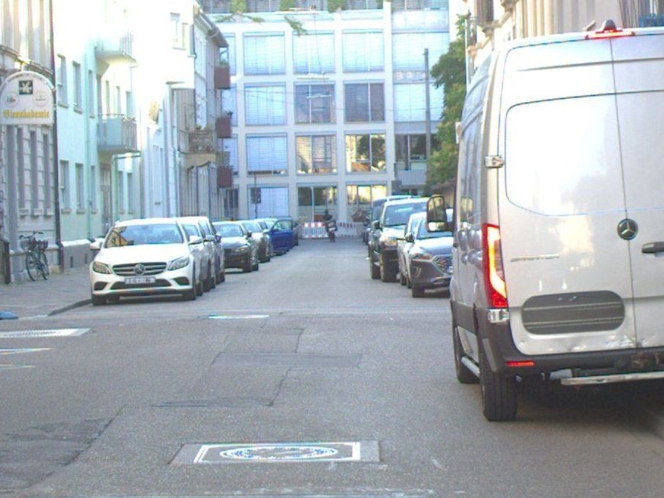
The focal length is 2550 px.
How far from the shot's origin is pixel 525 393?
1744 centimetres

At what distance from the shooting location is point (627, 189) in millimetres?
16908

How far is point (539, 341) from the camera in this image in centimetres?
1697

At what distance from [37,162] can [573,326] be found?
39948mm

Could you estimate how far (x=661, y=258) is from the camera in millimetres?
16909

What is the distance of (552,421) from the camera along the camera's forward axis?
17799 mm

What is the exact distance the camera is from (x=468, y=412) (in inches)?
730

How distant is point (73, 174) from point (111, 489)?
5038cm

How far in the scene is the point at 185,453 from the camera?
621 inches

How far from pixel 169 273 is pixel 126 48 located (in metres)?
32.6

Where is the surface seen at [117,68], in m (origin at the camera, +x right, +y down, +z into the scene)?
(-6.30, -5.26, 74.81)

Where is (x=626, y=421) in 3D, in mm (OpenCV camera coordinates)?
(2043, 1185, 17665)

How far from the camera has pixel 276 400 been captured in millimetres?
19727

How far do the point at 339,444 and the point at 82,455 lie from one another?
1.63 m

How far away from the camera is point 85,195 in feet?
222

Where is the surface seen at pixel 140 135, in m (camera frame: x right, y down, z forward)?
(-5.68, -3.34, 75.57)
